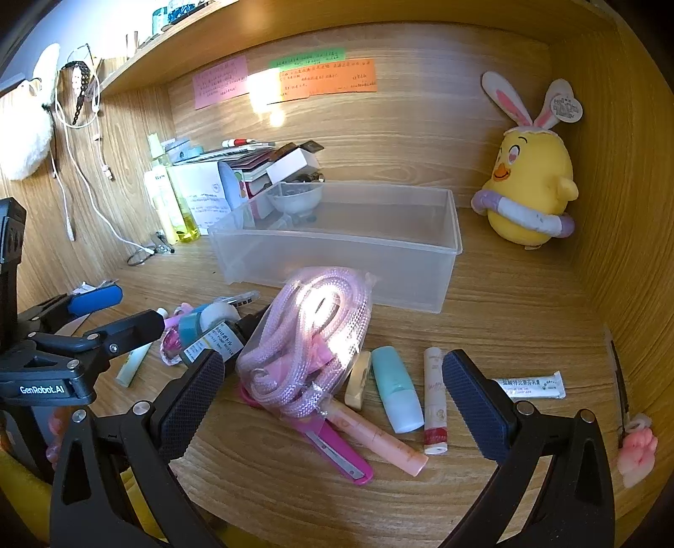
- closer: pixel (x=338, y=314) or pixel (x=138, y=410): Pixel (x=138, y=410)
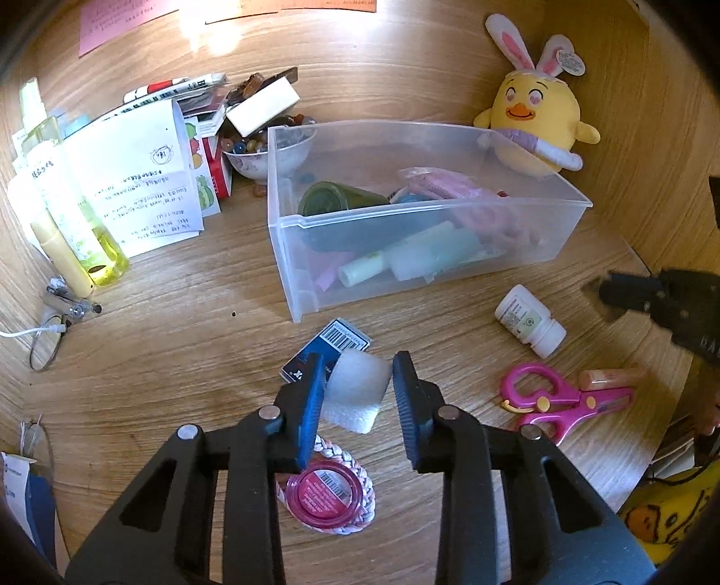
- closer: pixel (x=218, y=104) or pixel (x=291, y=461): Pixel (x=291, y=461)
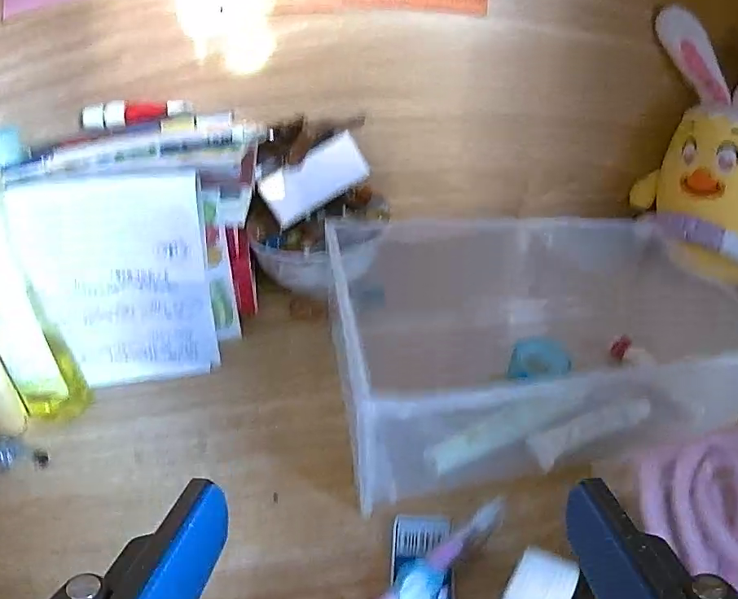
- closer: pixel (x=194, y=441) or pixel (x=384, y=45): Pixel (x=194, y=441)
